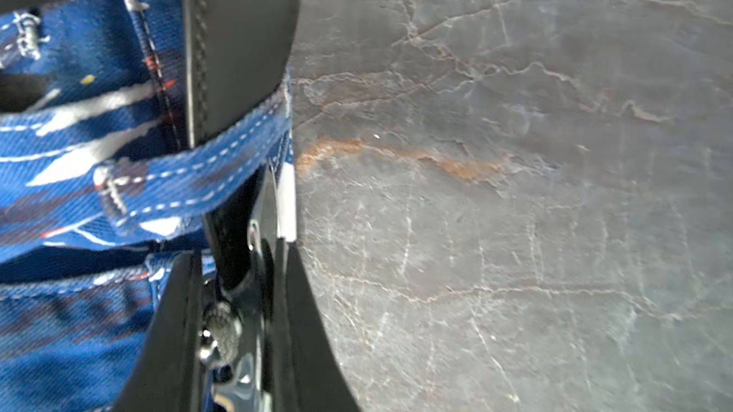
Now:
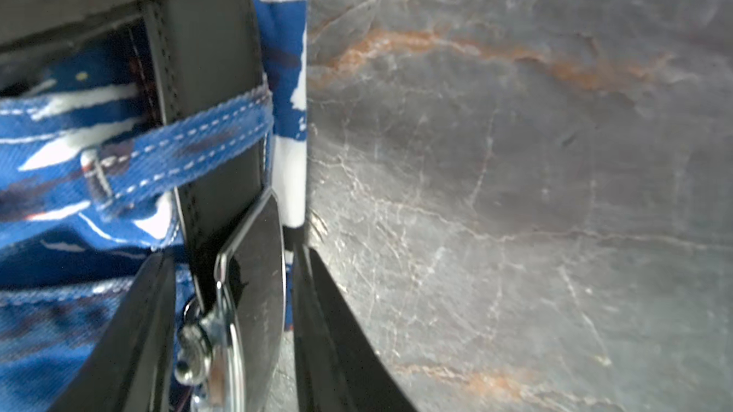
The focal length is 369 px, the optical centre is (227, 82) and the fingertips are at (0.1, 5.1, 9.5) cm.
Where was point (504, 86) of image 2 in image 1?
[412, 179]
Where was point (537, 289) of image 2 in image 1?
[458, 340]
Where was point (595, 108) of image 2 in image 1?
[473, 193]
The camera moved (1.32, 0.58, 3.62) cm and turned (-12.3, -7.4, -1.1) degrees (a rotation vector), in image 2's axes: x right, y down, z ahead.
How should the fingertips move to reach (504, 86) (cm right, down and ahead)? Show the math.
In image 1: (412, 179)
Lens distortion: small
With the camera's turn undone = (412, 179) rotated by (12.3, 7.4, 1.1) degrees = (467, 106)
Shift in x = 467 − 504 = -37 px
Pixels from centre = 467 − 227 = 240 px
Depth = (focal length × move right − pixels from centre × move ahead) / shift = (369 × 1.32 − 240 × 3.62) / (-37) = (487.08 − 868.8) / (-37) = -381.72 / (-37) = 10.3 cm
Right of the camera = (x − centre x) × depth / focal length = (504 − 227) × 10.3 / 369 = 7.7 cm
Down from the camera = (y − centre y) × depth / focal length = (86 − 82) × 10.3 / 369 = 0.1 cm
Offset = (right, down, depth) − fingertips = (7.7, 0.1, 10.3) − (0.1, 5.1, 9.5) = (7.6, -5.0, 0.8) cm
If I closed now, would that point be between the fingertips? no
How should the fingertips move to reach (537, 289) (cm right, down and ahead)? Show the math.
In image 1: (458, 340)
Lens distortion: small, but non-square pixels can throw off triangulation
Depth ≈ 11.5 cm
Right of the camera ≈ 9.7 cm
Down from the camera ≈ 6.1 cm
Offset = (right, down, depth) − fingertips = (9.7, 6.1, 11.5) − (0.1, 5.1, 9.5) = (9.6, 1.0, 2.0) cm
If I closed now, would that point be between the fingertips? no
